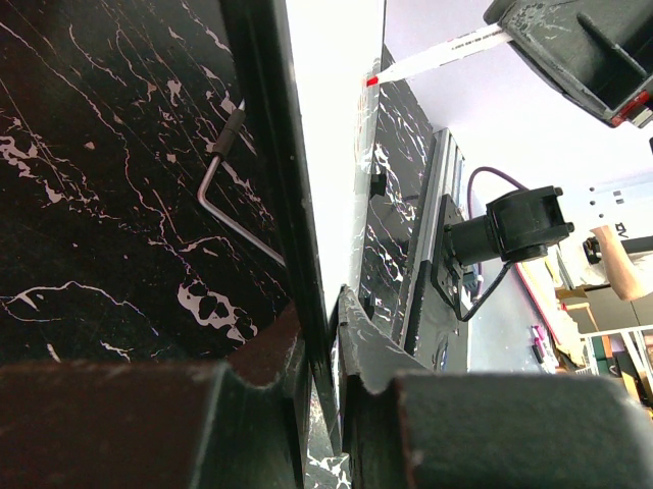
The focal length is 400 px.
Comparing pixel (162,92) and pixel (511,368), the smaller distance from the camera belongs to pixel (162,92).
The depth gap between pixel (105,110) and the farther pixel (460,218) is 0.403 m.
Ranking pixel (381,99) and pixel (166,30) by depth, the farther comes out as pixel (381,99).
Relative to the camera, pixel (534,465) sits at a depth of 0.030 m.
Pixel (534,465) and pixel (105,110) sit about 0.268 m from each other.
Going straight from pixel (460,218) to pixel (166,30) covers 0.492 m.
